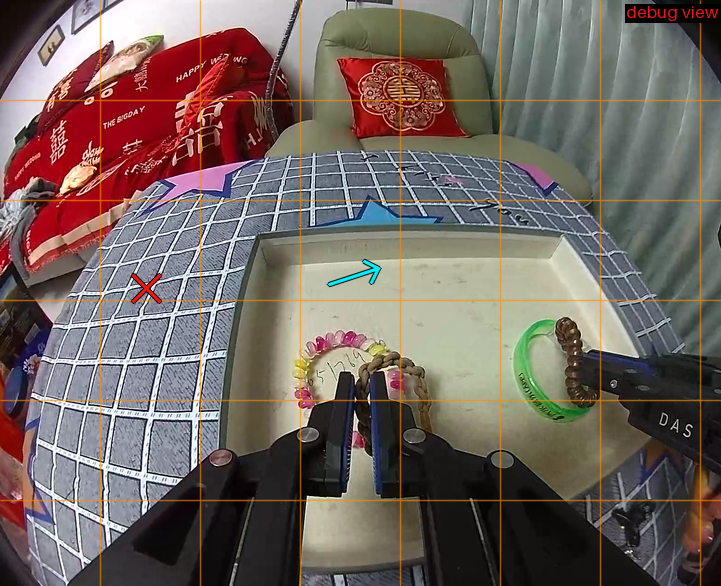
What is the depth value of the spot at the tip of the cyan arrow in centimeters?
22.7 cm.
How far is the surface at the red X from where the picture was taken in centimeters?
21.3 cm.
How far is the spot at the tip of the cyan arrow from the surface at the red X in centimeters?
22.1 cm.
